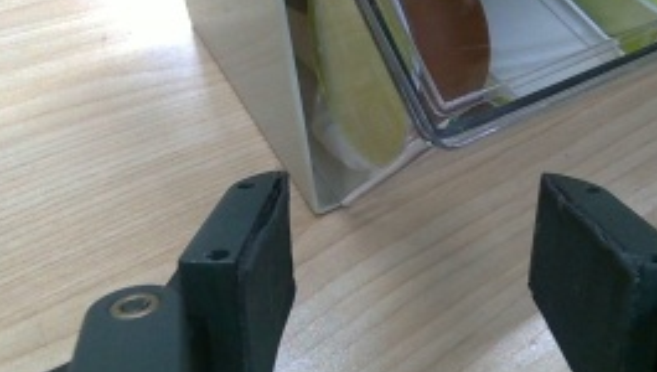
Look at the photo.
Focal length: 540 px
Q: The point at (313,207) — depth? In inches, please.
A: The depth is 7.4 in.
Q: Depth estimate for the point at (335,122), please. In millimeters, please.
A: Roughly 162 mm from the viewpoint.
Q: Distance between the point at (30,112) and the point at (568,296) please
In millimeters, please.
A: Roughly 211 mm in a straight line.
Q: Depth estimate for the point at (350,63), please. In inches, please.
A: The point at (350,63) sits about 5.3 in away.
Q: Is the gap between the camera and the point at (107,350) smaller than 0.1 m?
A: yep
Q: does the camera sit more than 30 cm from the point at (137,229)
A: nope
